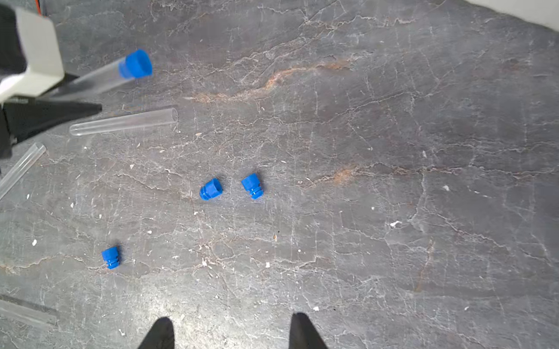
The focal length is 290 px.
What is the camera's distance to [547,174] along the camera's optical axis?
25.5 cm

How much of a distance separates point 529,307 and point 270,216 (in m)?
0.197

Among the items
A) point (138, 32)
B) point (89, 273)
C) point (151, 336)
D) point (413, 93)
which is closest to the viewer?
point (151, 336)

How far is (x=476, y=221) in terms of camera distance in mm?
257

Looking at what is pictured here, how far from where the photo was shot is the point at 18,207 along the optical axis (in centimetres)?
33.3

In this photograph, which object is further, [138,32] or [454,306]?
[138,32]

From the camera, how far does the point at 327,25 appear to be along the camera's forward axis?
303 millimetres

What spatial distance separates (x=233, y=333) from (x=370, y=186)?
179mm

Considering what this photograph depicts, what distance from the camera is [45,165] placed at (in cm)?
33.5

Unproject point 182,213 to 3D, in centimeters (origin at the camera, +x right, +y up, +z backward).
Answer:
(-10.4, -3.9, -29.4)

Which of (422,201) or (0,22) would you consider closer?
(0,22)

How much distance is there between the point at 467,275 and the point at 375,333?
8.1cm

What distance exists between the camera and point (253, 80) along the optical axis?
1.003ft

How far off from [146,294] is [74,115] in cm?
18.3

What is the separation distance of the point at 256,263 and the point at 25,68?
0.734 ft

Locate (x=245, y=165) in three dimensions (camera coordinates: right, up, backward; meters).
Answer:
(-0.036, 0.008, -0.292)

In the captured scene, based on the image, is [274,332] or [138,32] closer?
[274,332]

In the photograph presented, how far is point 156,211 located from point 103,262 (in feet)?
0.283

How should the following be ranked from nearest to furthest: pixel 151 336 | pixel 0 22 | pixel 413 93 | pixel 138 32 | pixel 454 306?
pixel 151 336
pixel 0 22
pixel 454 306
pixel 413 93
pixel 138 32

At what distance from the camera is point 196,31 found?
327 millimetres

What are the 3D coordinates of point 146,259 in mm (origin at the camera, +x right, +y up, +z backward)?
(-146, -86, -293)

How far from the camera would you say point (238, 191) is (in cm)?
28.9

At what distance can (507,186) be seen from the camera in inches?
10.15
